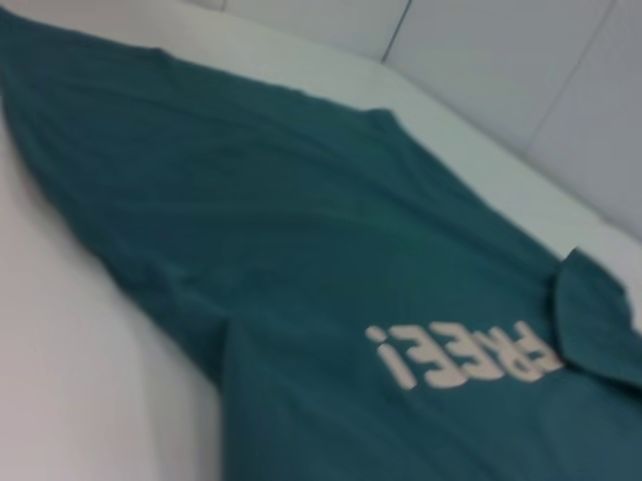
Does the shirt seen at (300, 229) fall at a range of less than 30 cm from the camera? No
Say whether point (618, 153) is located less than 200 cm from the camera that shot this. Yes
how far apart the shirt seen at (300, 229) and point (618, 153) About 67.0 cm
Which one's further back, point (300, 426) or point (341, 345)? Point (341, 345)
Need depth of point (104, 406) from the camera. About 26.2 cm
Compared with point (563, 136), is point (504, 202) farther from the camera? No
